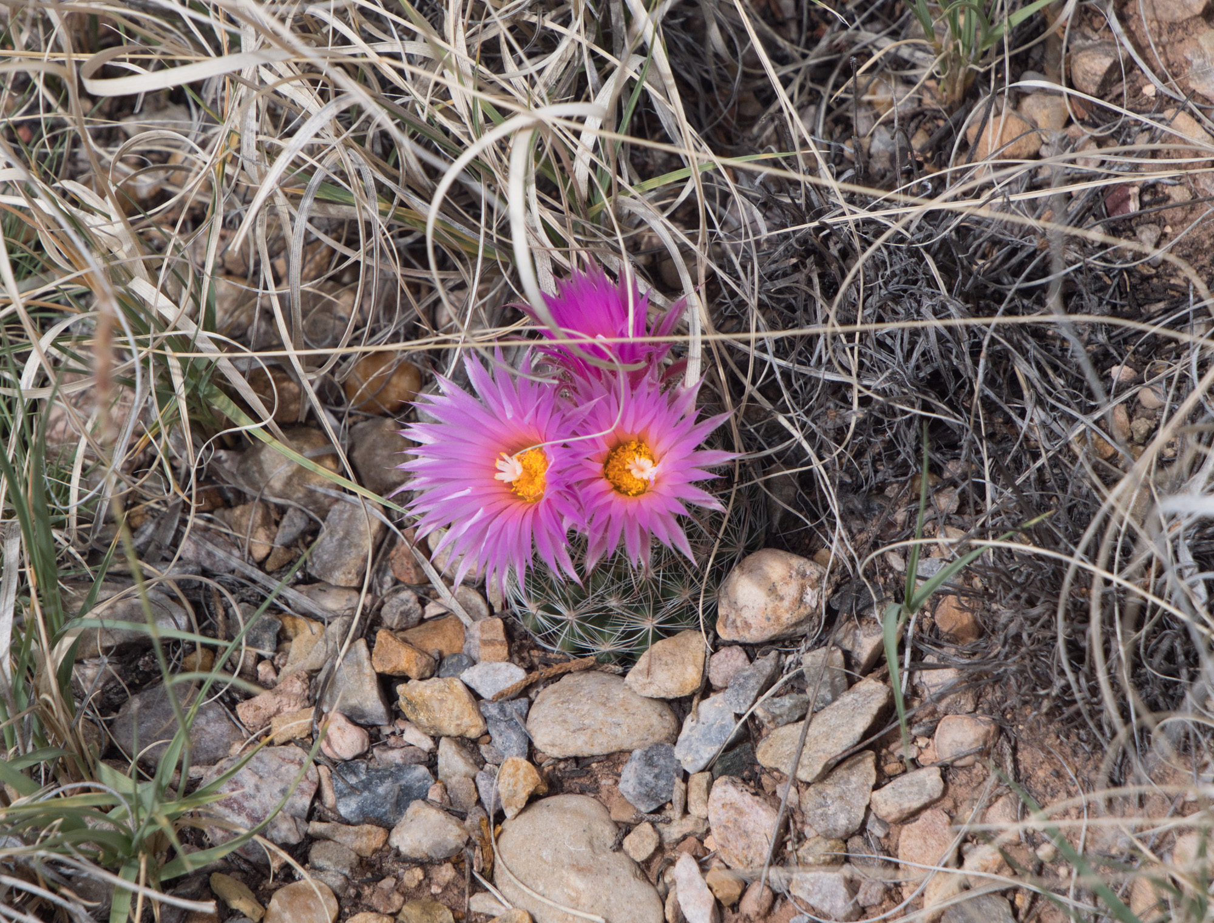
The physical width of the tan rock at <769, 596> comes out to 3.0 cm.
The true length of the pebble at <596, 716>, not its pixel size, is 3.7 cm.
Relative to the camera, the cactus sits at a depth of 30.3 cm.
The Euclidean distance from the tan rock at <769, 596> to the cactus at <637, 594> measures 3.3 cm.
